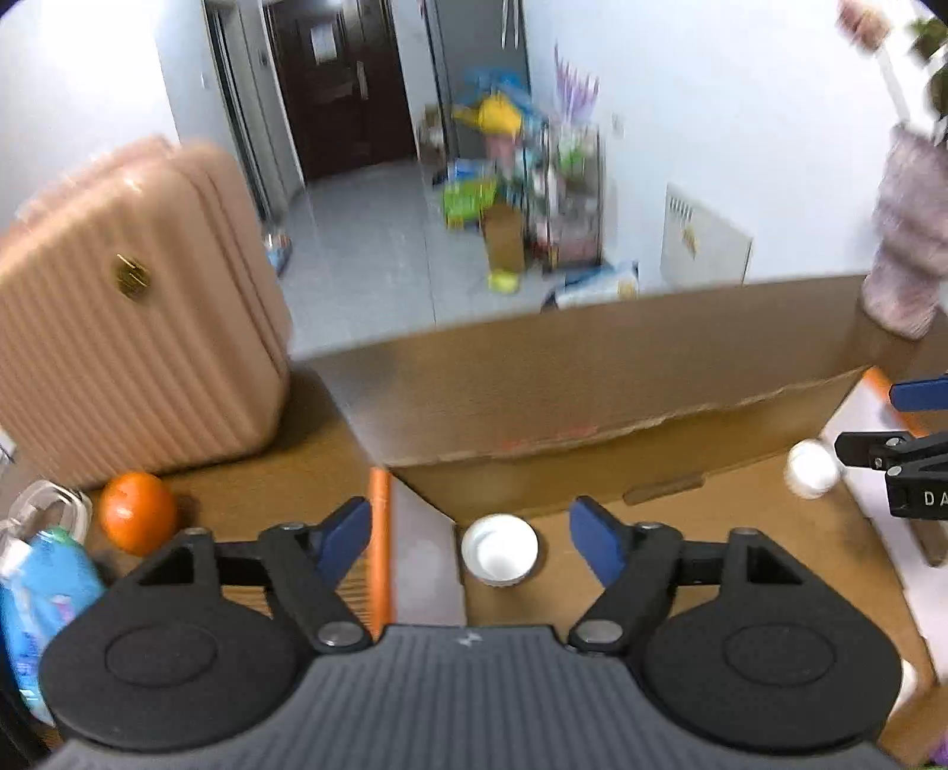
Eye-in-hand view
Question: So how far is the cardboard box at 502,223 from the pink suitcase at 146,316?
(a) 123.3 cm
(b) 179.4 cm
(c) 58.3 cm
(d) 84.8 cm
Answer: b

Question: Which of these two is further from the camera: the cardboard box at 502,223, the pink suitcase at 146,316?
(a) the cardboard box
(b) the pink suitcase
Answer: a

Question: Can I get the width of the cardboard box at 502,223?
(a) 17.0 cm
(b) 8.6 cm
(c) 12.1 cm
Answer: a

